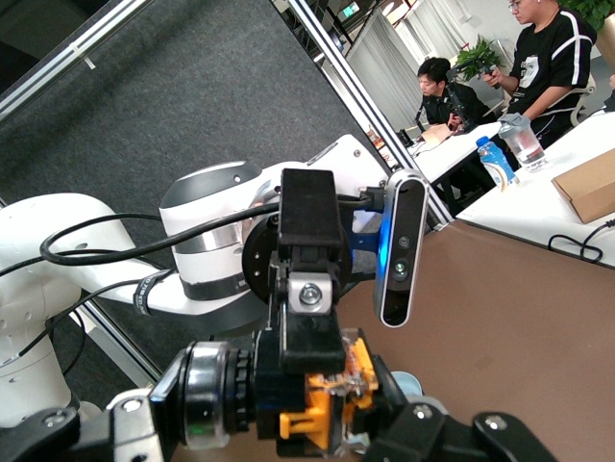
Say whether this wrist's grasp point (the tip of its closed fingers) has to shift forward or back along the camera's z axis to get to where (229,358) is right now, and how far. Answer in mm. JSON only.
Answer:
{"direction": "back", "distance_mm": 36}

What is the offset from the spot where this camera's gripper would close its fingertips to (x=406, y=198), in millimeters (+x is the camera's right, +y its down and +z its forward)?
(66, -79, 47)

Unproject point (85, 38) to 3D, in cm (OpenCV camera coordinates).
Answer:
(-68.5, -59.0, 112.2)

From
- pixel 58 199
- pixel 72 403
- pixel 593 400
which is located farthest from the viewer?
pixel 72 403

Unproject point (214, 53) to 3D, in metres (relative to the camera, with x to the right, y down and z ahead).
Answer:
(-0.325, -0.612, 1.263)

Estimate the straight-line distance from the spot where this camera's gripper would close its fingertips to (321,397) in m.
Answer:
0.05

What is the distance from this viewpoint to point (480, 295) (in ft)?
2.81

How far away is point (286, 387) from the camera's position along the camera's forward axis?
11.8 centimetres

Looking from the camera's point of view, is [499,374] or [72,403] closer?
[499,374]

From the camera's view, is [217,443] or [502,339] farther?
[502,339]

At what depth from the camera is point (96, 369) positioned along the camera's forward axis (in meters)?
1.32

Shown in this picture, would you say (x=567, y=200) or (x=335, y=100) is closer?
(x=567, y=200)

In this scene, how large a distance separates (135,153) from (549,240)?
1294 millimetres

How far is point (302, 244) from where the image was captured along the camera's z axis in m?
0.14

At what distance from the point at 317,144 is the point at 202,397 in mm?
1260

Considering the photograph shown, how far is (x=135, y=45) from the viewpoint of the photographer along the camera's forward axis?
1246 mm

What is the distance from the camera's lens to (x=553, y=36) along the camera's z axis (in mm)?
2065

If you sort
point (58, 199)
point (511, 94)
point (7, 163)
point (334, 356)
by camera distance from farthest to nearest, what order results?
point (511, 94) → point (7, 163) → point (58, 199) → point (334, 356)

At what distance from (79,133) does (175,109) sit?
1.137 ft

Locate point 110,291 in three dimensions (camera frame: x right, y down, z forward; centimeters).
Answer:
(-23.0, 6.7, 42.7)

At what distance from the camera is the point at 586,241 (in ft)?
2.54

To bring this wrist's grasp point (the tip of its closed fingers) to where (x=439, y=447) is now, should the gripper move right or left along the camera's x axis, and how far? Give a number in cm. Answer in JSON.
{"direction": "right", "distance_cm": 4.7}

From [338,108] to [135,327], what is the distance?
1.09 metres

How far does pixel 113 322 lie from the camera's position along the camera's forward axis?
1322mm

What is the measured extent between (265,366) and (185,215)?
0.669ft

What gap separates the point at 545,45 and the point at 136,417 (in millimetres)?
2687

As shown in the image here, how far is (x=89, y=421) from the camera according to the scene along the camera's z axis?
0.11m
